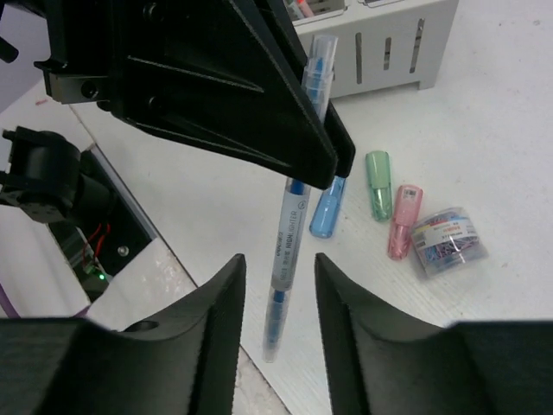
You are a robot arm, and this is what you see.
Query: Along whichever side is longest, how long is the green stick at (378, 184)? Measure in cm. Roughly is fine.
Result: My estimate is 9 cm.
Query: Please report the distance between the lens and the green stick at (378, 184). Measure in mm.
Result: 389 mm, roughly.
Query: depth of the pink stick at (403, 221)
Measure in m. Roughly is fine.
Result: About 0.37 m.
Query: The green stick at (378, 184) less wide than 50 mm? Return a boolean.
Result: True
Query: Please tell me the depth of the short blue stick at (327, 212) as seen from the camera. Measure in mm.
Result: About 391 mm from the camera.
